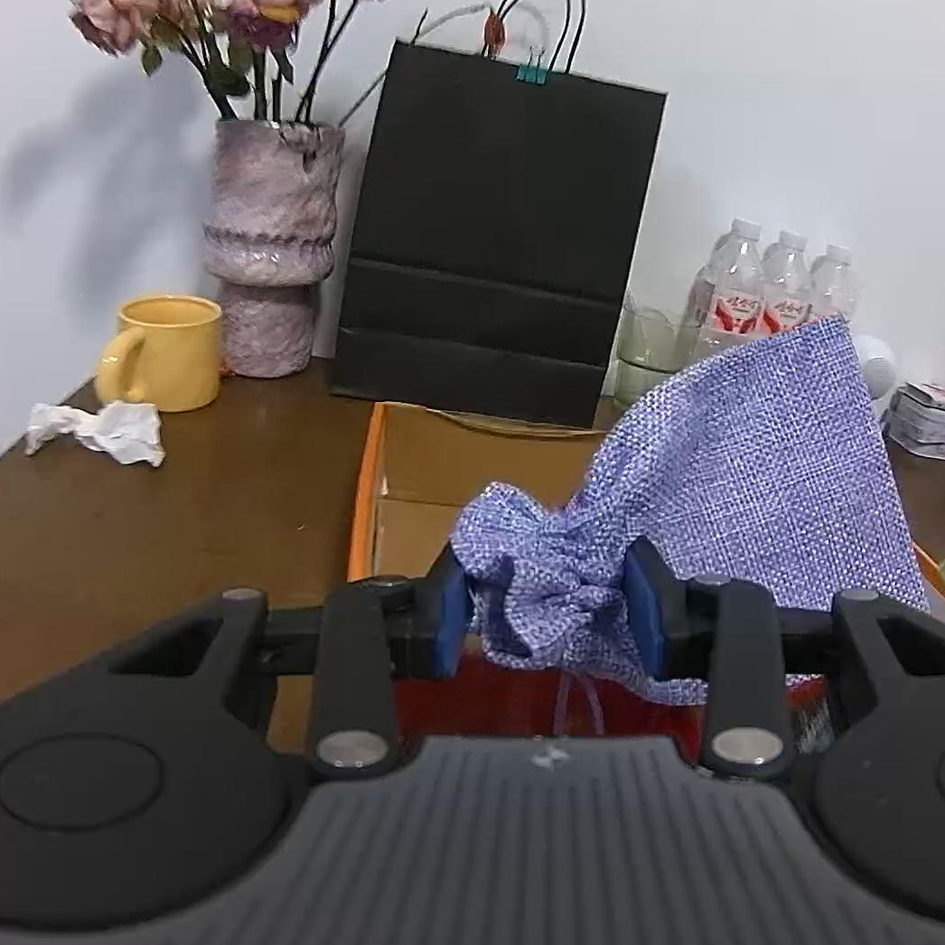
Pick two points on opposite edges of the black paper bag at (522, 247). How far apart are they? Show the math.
True size ≈ 25.3 cm
Edges: (355, 213), (630, 270)
Apparent size = sqrt((630 - 355)^2 + (270 - 213)^2) = 281 px
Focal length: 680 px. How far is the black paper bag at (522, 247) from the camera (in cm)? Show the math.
Distance = focal length * true size / apparent size = 680 * 25.3 / 281 = 61.2 cm
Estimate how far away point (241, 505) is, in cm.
40.6
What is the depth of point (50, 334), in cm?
65.1
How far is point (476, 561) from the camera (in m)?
0.128
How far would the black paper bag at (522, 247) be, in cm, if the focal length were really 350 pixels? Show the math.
Distance = focal length * true size / apparent size = 350 * 25.3 / 281 = 31.5 cm
